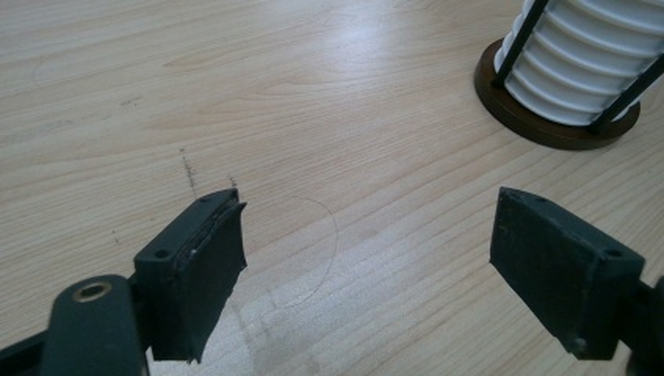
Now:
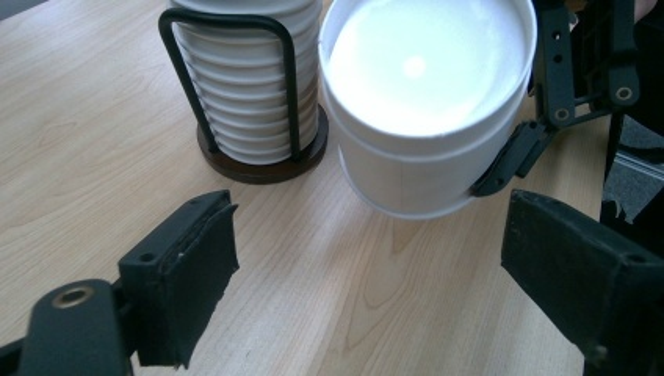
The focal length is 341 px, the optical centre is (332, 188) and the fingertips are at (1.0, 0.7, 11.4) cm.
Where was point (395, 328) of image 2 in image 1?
out of view
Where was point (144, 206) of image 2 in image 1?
[406, 112]
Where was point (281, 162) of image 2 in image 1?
[573, 126]
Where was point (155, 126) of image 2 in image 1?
[429, 44]
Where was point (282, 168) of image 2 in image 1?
[571, 134]
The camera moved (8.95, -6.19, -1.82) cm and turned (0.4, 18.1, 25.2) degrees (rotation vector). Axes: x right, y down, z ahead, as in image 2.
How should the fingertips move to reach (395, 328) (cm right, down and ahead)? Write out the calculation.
In image 1: out of view, so can't triangulate
Depth ~ 20.8 cm
Right of the camera = (x - centre x) * depth / focal length = (395 - 332) * 20.8 / 341 = 3.8 cm
Down from the camera = (y - centre y) * depth / focal length = (328 - 188) * 20.8 / 341 = 8.5 cm
From the fingertips = (right, down, depth) - fingertips = (3.8, 8.5, 20.8) - (1.0, 0.7, 11.4) = (2.8, 7.8, 9.4) cm
Between the fingers? no
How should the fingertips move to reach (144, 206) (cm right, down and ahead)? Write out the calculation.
In image 1: (406, 112)
Lens distortion: small
With the camera's turn undone = (406, 112) rotated by (-0.4, -18.1, -25.2) degrees = (262, 114)
Disparity in x = 262 - 144 = 118 px
Pixels from centre = 262 - 332 = -70 px
Depth = (focal length * move right - pixels from centre * move ahead) / disparity = (341 * 8.95 - (-70) * (-1.82)) / 118 = (3051.95 - 127.4) / 118 = 2924.55 / 118 = 24.8 cm
Right of the camera = (x - centre x) * depth / focal length = (144 - 332) * 24.8 / 341 = -13.7 cm
Down from the camera = (y - centre y) * depth / focal length = (206 - 188) * 24.8 / 341 = 1.3 cm
From the fingertips = (right, down, depth) - fingertips = (-13.7, 1.3, 24.8) - (1.0, 0.7, 11.4) = (-14.7, 0.6, 13.4) cm
Between the fingers? no
